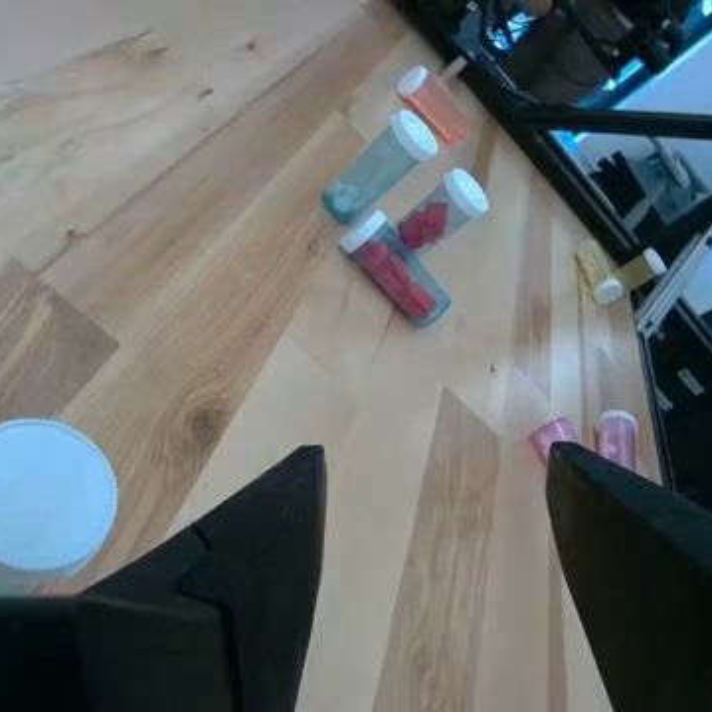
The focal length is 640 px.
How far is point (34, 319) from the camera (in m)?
0.19
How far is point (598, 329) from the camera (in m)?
0.57
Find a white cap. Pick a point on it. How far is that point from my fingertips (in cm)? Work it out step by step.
Where the fingertips would meet: pixel (437, 474), depth: about 11.0 cm
White cap: pixel (414, 135), depth: about 30.5 cm
Forward = object depth - fingertip depth = 30.5 - 11.0 = 19.5 cm
Right of the fingertips: about 0.7 cm
Down from the fingertips: about -12.8 cm
Total distance = sqrt(forward^2 + right^2 + down^2) = sqrt(19.5^2 + 0.7^2 + (-12.8)^2) = 23.3 cm
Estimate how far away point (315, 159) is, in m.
0.35
